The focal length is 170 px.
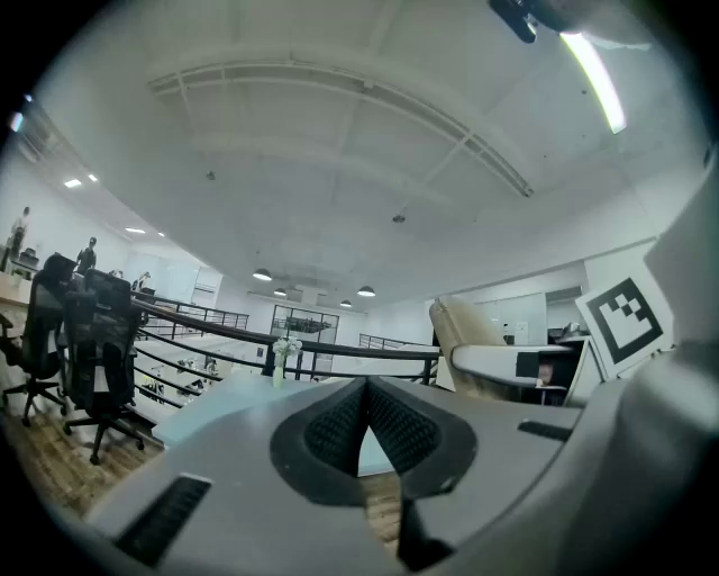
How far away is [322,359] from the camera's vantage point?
7418 millimetres

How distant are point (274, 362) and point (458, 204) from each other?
3.44m

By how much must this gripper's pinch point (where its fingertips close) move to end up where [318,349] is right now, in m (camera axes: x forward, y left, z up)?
(1.072, 0.321, -0.367)

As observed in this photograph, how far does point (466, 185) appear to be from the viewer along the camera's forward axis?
2.17 metres

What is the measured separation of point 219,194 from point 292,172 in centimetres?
175.0

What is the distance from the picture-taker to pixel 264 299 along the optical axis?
22.140ft

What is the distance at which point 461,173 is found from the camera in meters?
2.01

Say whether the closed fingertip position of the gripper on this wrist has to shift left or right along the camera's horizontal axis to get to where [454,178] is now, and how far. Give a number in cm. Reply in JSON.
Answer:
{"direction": "right", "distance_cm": 140.5}

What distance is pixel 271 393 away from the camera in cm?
75.1

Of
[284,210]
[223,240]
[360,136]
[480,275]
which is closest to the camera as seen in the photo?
[360,136]

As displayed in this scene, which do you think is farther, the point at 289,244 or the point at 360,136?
the point at 289,244

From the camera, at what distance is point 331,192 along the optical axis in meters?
2.79

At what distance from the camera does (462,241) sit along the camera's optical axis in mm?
3043

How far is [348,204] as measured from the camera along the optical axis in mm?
3010

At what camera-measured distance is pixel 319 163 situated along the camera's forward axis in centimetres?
222.2

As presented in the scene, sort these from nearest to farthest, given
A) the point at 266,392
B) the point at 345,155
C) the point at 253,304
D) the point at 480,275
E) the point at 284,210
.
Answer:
the point at 266,392
the point at 345,155
the point at 480,275
the point at 284,210
the point at 253,304

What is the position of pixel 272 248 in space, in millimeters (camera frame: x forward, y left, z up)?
(4534, 2590, 1268)

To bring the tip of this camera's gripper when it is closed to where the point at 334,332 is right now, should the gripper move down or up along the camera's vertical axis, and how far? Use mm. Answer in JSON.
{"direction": "down", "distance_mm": 1761}

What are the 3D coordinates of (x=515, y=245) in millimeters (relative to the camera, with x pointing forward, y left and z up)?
(2095, -2418, 723)

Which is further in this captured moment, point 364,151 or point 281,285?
point 281,285

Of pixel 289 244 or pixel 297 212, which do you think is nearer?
pixel 297 212

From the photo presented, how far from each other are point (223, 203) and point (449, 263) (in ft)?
16.48

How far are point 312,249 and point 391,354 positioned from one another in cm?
397.4

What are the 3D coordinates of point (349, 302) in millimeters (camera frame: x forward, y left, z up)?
(7017, 483, -436)

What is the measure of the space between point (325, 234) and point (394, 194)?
6.397 feet

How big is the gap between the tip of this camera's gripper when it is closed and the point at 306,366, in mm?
8120

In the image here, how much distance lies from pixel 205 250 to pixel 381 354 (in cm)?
531.1
